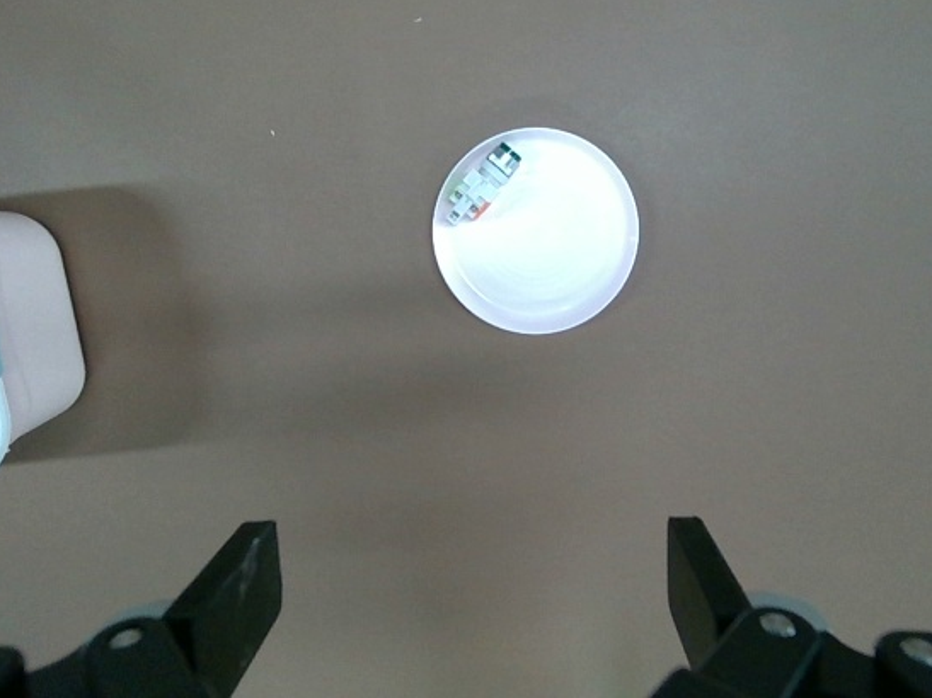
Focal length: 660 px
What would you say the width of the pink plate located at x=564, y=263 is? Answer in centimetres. Best guess: 18.7 cm.
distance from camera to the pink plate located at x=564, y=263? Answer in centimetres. Depth: 60.6 cm.
